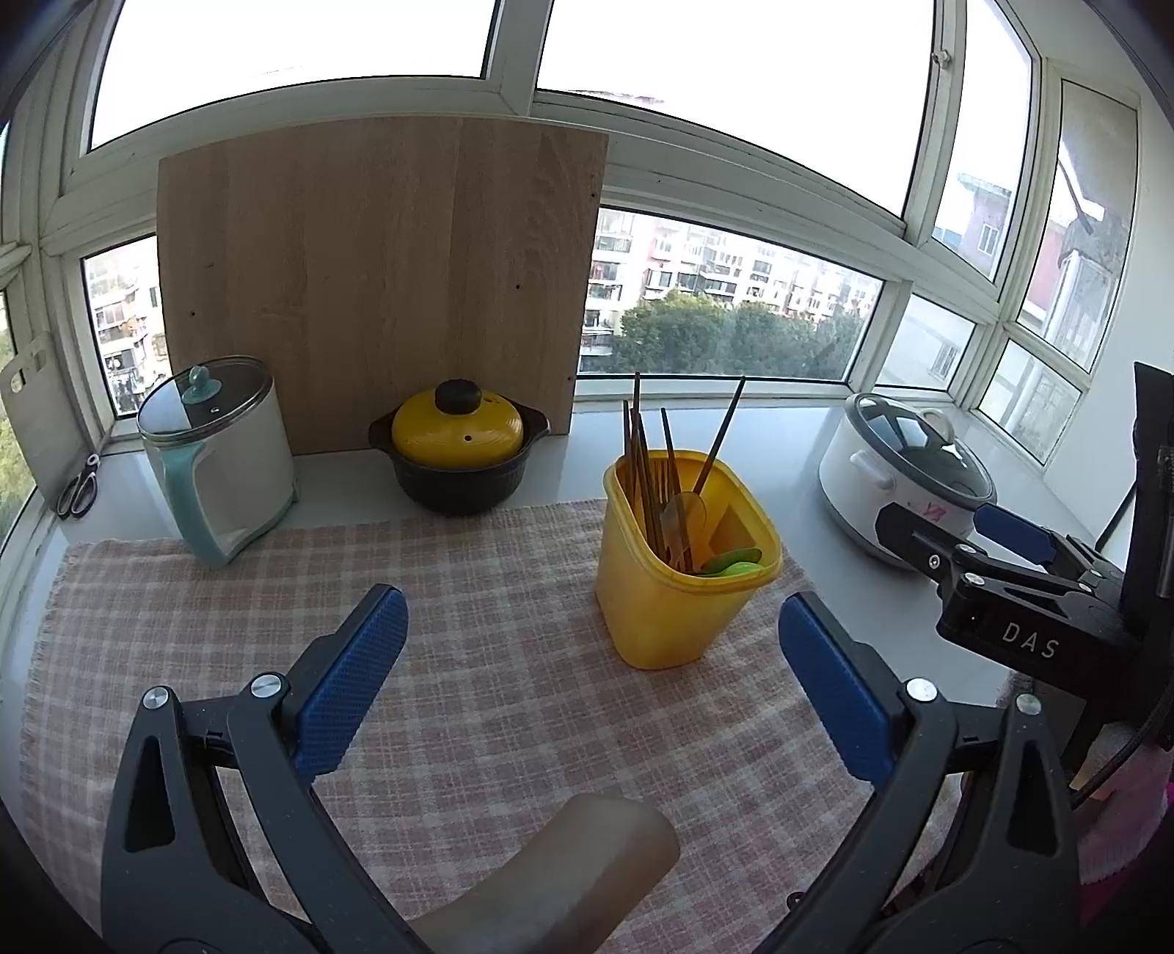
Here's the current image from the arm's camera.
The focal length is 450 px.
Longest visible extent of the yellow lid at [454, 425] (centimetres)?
Roughly 14.1 cm at its longest.
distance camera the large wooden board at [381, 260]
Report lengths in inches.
About 16.9 in from the camera.
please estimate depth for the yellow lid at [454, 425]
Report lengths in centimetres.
The yellow lid at [454, 425] sits about 44.1 cm away.
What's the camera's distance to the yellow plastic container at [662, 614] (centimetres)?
That's 30.2 cm.
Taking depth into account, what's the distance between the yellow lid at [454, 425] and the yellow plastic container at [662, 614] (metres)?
About 0.273 m, straight-line.
